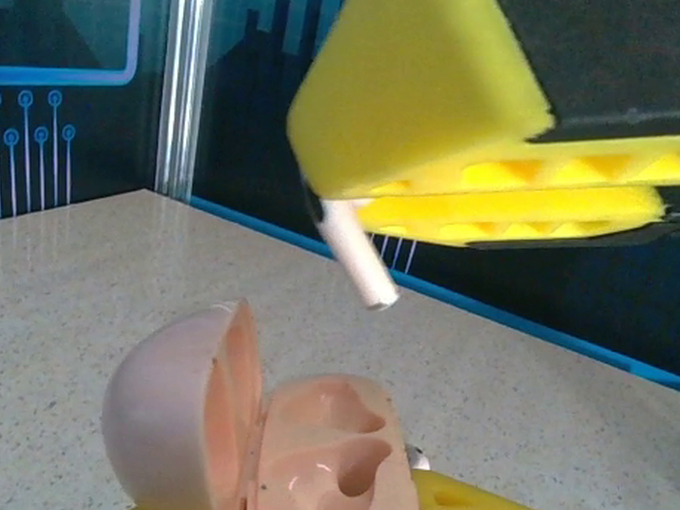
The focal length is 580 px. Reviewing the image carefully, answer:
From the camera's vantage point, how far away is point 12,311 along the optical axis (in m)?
0.45

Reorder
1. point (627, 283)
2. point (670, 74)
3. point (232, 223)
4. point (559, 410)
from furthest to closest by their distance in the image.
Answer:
point (232, 223) > point (627, 283) > point (559, 410) > point (670, 74)

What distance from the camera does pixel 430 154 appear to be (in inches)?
2.90

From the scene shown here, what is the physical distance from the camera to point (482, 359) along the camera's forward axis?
54.6 cm

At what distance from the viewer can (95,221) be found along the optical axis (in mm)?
662

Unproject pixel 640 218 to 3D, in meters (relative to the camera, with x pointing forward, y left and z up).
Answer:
(0.105, -0.054, 0.007)

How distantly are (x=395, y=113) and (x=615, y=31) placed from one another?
0.03 metres

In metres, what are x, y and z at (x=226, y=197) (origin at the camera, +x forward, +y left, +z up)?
(0.828, 0.162, 0.082)

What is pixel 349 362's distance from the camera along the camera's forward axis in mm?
490

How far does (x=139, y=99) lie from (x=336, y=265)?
1.110ft

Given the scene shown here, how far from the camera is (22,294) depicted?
48.2 centimetres

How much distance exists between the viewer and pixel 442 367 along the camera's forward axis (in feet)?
1.69

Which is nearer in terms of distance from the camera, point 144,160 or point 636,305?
point 636,305

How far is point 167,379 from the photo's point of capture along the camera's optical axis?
6.3 cm

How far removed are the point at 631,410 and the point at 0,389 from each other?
1.681ft

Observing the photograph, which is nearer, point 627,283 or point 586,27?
point 586,27

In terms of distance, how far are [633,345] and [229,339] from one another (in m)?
0.66

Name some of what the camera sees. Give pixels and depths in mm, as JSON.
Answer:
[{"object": "stem", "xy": [358, 256], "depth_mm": 91}]
